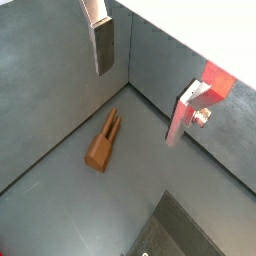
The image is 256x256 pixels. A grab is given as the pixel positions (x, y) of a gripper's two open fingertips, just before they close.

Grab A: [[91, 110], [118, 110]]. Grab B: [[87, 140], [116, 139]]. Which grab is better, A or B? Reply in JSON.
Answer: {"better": "B", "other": "misses"}

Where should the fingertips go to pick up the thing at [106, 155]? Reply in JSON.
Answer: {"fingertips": [[86, 145], [116, 145]]}

